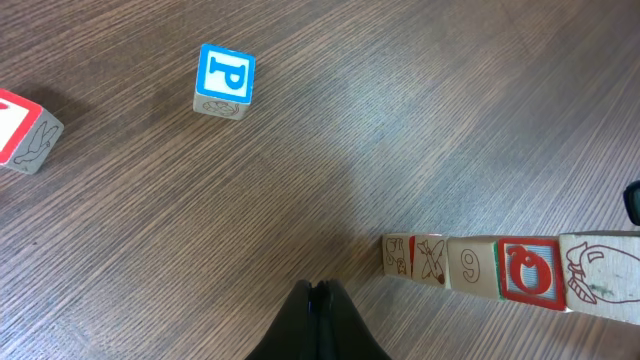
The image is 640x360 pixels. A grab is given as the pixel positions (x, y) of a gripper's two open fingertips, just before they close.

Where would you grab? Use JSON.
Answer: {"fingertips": [[176, 81], [261, 98]]}

